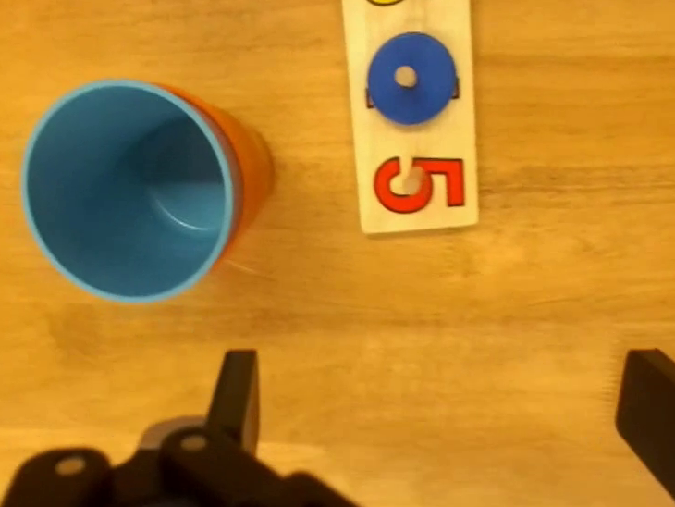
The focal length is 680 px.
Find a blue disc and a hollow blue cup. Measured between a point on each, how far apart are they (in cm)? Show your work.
Blue disc: pixel (429, 100), depth ≈ 29.1 cm
Hollow blue cup: pixel (100, 195), depth ≈ 28.9 cm
Offset in the image plane ≈ 14.7 cm
Depth offset = 29.1 - 28.9 = 0.2 cm
Total distance = √(offset in the image plane² + depth offset²) = √(14.7² + 0.2²) = 14.7 cm
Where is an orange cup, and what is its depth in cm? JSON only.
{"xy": [251, 162], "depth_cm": 28.4}
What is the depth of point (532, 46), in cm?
29.9
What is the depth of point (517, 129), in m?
0.309
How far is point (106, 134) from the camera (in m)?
0.283
